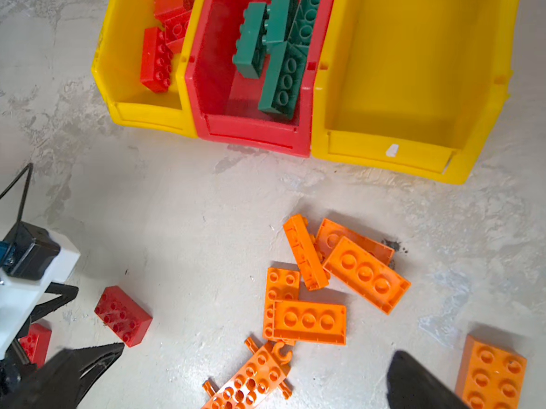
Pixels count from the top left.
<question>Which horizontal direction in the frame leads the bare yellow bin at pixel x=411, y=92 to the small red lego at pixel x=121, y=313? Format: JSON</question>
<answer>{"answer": "left"}</answer>
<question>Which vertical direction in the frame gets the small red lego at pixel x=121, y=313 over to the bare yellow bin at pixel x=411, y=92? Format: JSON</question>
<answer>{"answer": "up"}</answer>
